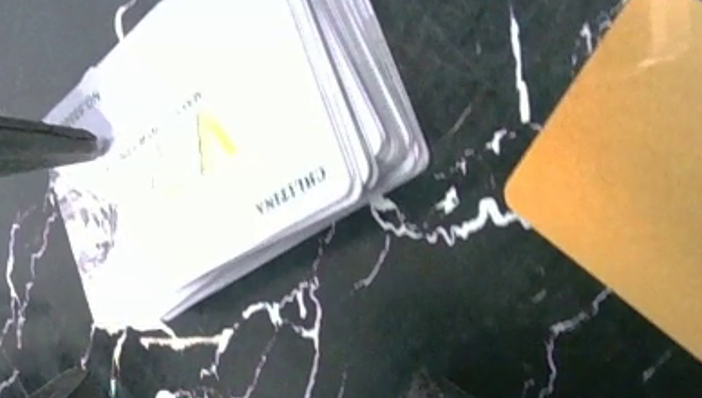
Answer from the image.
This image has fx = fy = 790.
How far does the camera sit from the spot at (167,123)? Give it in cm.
~16.2 cm.
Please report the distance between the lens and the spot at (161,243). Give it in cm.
~16.6 cm.
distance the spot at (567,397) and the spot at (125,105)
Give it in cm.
~10.7 cm.
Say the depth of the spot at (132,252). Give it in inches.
~6.8 in.
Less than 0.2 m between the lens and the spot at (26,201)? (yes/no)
No.
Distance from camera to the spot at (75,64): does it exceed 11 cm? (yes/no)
Yes.
